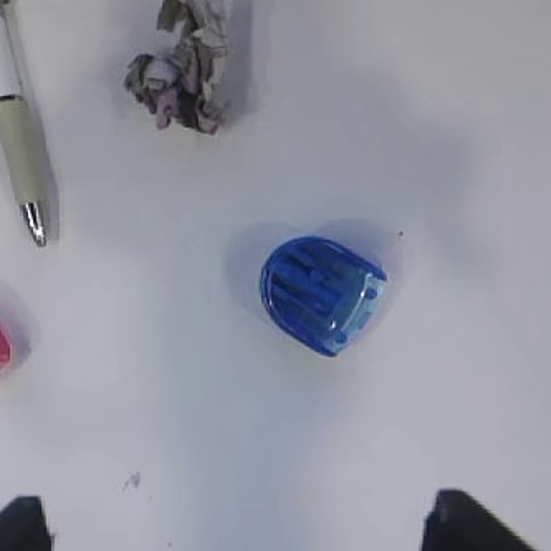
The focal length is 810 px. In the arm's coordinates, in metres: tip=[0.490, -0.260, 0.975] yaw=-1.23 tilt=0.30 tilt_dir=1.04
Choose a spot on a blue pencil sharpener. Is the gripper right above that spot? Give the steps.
Blue pencil sharpener: at (321, 290)
Where the gripper would land: (315, 327)
Gap right in the picture ≈ 0.002 m
Gap up in the picture ≈ 0.013 m
Picture right, in the arm's axes = (cos(yaw), sin(yaw)) = (cos(-1.23), sin(-1.23)) = (0.334, -0.942)
Picture up, in the arm's axes = (-sin(yaw), cos(yaw)) = (0.942, 0.334)
Move = gap right × picture right + gap up × picture up = 0.002 × (0.334, -0.942) + 0.013 × (0.942, 0.334) = (0.013, 0.002) m
Target = tip + move = (0.490, -0.260) + (0.013, 0.002) = (0.503, -0.258) m
Length of the move = √(0.013² + 0.002²) = 0.013 m
Lined up (within 0.02 m)? 0.013 < 0.02, so yes
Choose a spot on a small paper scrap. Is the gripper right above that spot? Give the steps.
Small paper scrap: at (174, 83)
Where the gripper would land: (315, 327)
Gap right in the picture ≈ -0.049 m
Gap up in the picture ≈ 0.082 m
Picture right, in the arm's axes = (cos(yaw), sin(yaw)) = (cos(-1.23), sin(-1.23)) = (0.334, -0.942)
Picture up, in the arm's axes = (-sin(yaw), cos(yaw)) = (0.942, 0.334)
Move = gap right × picture right + gap up × picture up = -0.049 × (0.334, -0.942) + 0.082 × (0.942, 0.334) = (0.061, 0.074) m
Target = tip + move = (0.490, -0.260) + (0.061, 0.074) = (0.551, -0.186) m
Length of the move = √(0.061² + 0.074²) = 0.096 m
Lined up (within 0.02 m)? 0.096 ≥ 0.02, so no
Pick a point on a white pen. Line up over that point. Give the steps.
White pen: at (23, 149)
Where the gripper would land: (315, 327)
Gap right in the picture ≈ -0.109 m
Gap up in the picture ≈ 0.061 m
Picture right, in the arm's axes = (cos(yaw), sin(yaw)) = (cos(-1.23), sin(-1.23)) = (0.334, -0.942)
Picture up, in the arm's axes = (-sin(yaw), cos(yaw)) = (0.942, 0.334)
Move = gap right × picture right + gap up × picture up = -0.109 × (0.334, -0.942) + 0.061 × (0.942, 0.334) = (0.021, 0.123) m
Target = tip + move = (0.490, -0.260) + (0.021, 0.123) = (0.511, -0.137) m
Length of the move = √(0.021² + 0.123²) = 0.125 m
Lined up before moving (within 0.02 m)? 0.125 ≥ 0.02, so no
